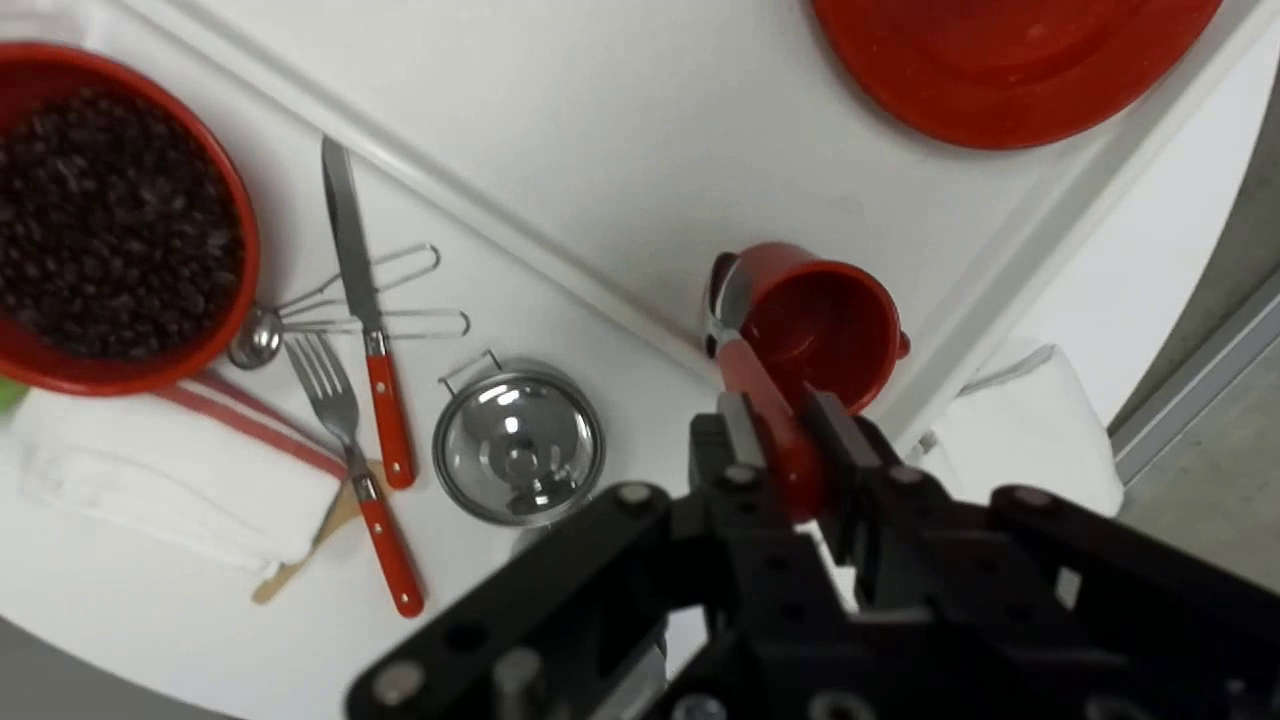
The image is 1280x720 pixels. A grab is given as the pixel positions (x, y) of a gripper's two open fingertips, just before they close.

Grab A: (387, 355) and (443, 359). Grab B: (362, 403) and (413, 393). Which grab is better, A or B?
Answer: B

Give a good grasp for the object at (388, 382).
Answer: [[363, 408], [418, 407]]

